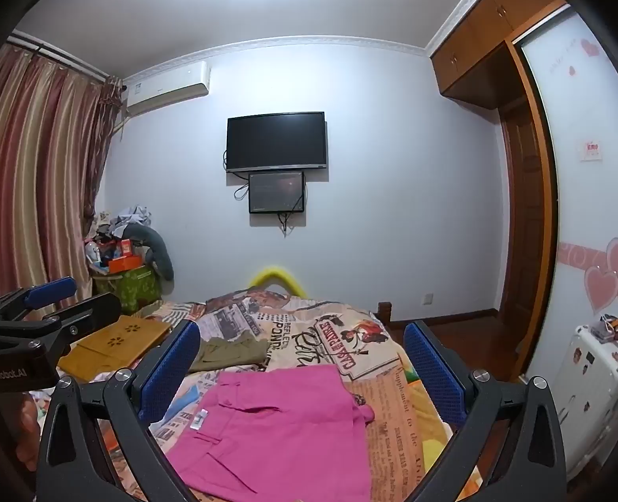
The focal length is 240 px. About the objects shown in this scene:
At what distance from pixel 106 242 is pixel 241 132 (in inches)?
55.59

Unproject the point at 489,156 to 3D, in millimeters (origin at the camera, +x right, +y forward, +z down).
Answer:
(1687, 1677, -882)

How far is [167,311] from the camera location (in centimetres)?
111.0

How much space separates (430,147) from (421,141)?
87 mm

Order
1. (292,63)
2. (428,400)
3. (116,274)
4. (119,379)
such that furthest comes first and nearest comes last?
(292,63), (116,274), (428,400), (119,379)

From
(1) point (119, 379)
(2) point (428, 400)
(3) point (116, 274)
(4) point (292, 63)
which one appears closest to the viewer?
(1) point (119, 379)

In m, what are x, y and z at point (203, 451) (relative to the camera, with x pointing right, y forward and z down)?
(-0.158, 0.251, 0.307)

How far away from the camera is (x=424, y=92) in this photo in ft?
5.238

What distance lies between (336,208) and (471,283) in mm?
1423

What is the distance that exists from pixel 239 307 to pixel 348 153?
4.358 ft

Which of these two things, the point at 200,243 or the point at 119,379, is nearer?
the point at 119,379

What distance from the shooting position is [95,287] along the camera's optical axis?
1.308 m

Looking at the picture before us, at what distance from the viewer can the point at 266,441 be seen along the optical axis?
31.4 cm

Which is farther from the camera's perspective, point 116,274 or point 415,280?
point 415,280

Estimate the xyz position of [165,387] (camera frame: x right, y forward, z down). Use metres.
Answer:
(-0.056, 0.073, 0.054)

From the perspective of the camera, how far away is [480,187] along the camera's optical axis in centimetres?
171.9

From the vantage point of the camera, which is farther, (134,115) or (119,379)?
(134,115)

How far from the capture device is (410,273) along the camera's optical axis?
1821 millimetres

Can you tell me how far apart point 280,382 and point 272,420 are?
0.153 metres

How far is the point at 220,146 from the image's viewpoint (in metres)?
1.662

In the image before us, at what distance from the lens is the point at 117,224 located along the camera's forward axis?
1.532 m

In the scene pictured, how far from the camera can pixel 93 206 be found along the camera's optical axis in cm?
152.7

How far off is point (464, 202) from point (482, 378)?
2147mm
